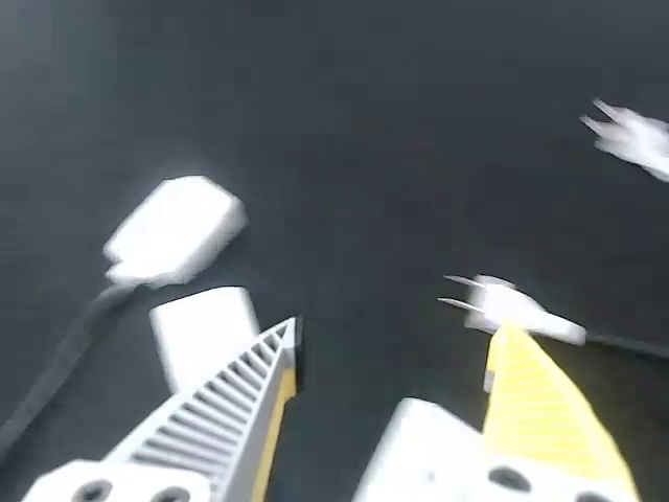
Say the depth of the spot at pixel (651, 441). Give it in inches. 7.9
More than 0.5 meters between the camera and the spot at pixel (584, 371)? No.
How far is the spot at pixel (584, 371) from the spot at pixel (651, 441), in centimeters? 3.7
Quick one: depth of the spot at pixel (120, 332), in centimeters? 22.5
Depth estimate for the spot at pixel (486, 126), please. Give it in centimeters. 30.1
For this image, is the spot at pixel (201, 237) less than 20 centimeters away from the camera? No.
